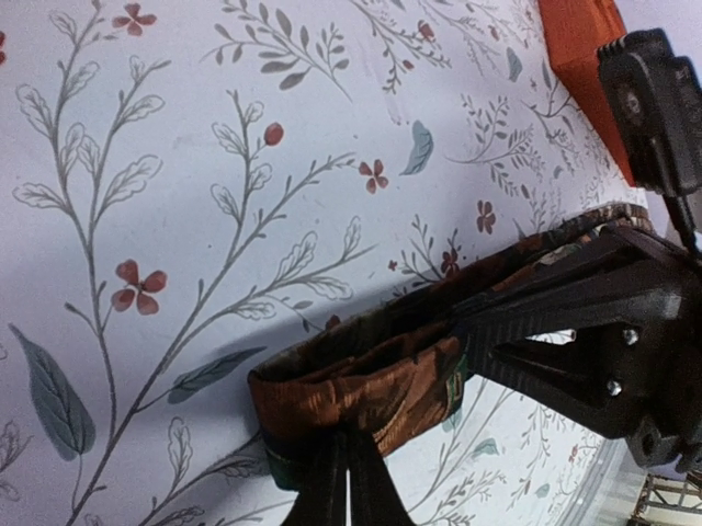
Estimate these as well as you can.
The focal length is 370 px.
3D dist the surface at (257, 378) to the surface at (433, 437): 85 millimetres
the surface at (365, 250) camera distance: 122 millimetres
the surface at (446, 292) z distance from camera: 139 millimetres
